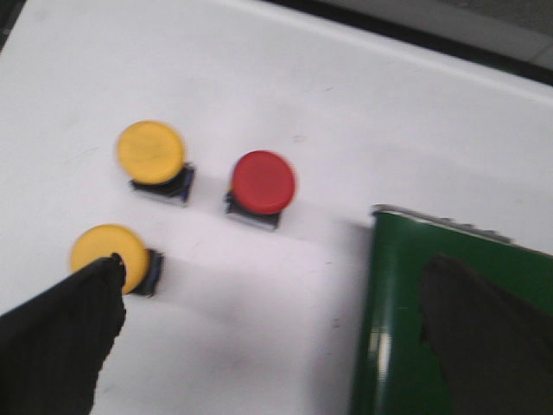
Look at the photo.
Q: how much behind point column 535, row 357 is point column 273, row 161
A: About 0.180 meters.
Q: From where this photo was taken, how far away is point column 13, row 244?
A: About 0.281 meters.
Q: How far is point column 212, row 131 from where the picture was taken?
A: About 0.323 meters.
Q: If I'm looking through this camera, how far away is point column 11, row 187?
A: About 0.292 meters.
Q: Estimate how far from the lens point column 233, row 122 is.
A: About 0.328 meters.
